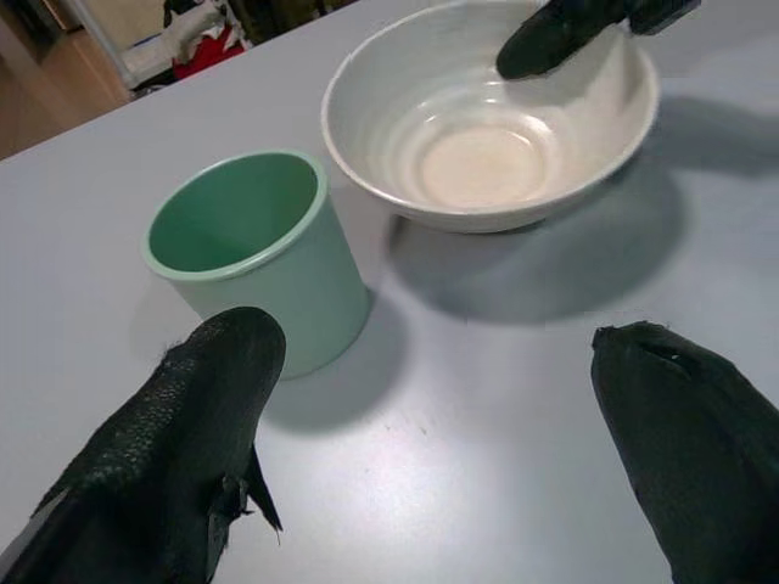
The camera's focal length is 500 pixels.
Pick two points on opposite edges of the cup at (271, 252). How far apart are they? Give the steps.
Real span ≈ 10.4 cm
Endpoints: (193, 178), (360, 335)
Span in pixels = √((360 - 193)² + (335 - 178)²) = 229 px
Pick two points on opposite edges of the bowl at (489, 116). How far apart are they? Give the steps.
Real span ≈ 15.0 cm
Endpoints: (321, 116), (655, 116)
Span in pixels = 655 - 321 = 334 px
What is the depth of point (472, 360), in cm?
21.5
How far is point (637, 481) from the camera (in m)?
0.09
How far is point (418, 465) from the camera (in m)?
0.19
